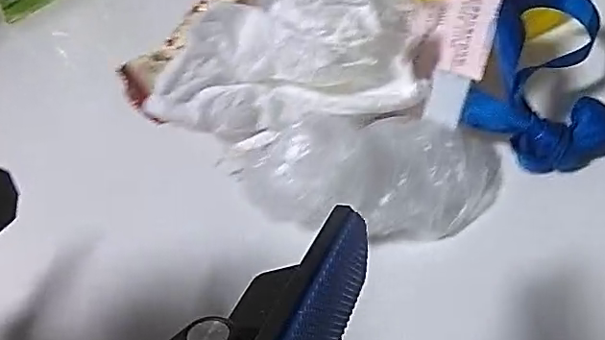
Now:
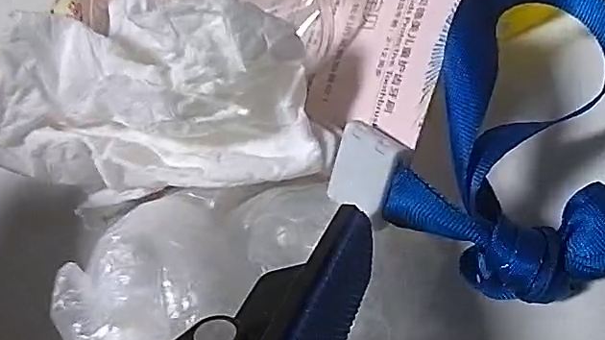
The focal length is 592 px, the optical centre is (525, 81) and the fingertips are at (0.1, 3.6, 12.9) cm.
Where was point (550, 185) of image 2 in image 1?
[561, 106]
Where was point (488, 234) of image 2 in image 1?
[526, 123]
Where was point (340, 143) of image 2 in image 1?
[432, 83]
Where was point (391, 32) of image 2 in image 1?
[458, 23]
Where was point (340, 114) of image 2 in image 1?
[428, 72]
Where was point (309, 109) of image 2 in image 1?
[413, 64]
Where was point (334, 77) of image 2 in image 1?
[420, 55]
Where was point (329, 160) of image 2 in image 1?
[426, 94]
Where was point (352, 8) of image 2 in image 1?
[428, 15]
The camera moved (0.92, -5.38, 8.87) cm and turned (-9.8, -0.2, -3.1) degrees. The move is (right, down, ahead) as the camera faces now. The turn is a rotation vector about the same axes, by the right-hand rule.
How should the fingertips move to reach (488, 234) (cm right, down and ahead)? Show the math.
Match in image 1: (526, 123)
Lens distortion: small
Corrected for the turn = (526, 123) rotated by (9.8, 0.2, 3.1) degrees = (529, 22)
Disparity in y = 22 - 234 = -212 px
Pixels from centre = 22 - 81 = -59 px
Depth = (focal length · move down - pixels from centre · move ahead) / disparity = (592 · (-5.38) - (-59) · 8.87) / (-212) = (-3184.96 - (-523.33)) / (-212) = -2661.63 / (-212) = 12.6 cm
Right of the camera = (x - centre x) · depth / focal length = (488 - 525) · 12.6 / 592 = -0.8 cm
Down from the camera = (y - centre y) · depth / focal length = (234 - 81) · 12.6 / 592 = 3.3 cm
From the fingertips = (right, down, depth) - fingertips = (-0.8, 3.3, 12.6) - (0.1, 3.6, 12.9) = (-0.9, -0.3, -0.3) cm
Is that point where the fingertips would close? yes
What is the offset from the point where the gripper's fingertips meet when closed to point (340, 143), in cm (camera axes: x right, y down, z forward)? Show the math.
Match in image 1: (432, 83)
Lens distortion: small
Corrected for the turn = (432, 83) rotated by (9.8, 0.2, 3.1) degrees = (436, -24)
Disparity in y = -24 - 143 = -167 px
Pixels from centre = -24 - 81 = -105 px
Depth = (focal length · move down - pixels from centre · move ahead) / disparity = (592 · (-5.38) - (-105) · 8.87) / (-167) = (-3184.96 - (-931.35)) / (-167) = -2253.61 / (-167) = 13.5 cm
Right of the camera ≈ -4.4 cm
Down from the camera ≈ 1.5 cm
From the fingertips = (right, down, depth) - fingertips = (-4.4, 1.5, 13.5) - (0.1, 3.6, 12.9) = (-4.5, -2.1, 0.6) cm
Is that point where the fingertips would close? no
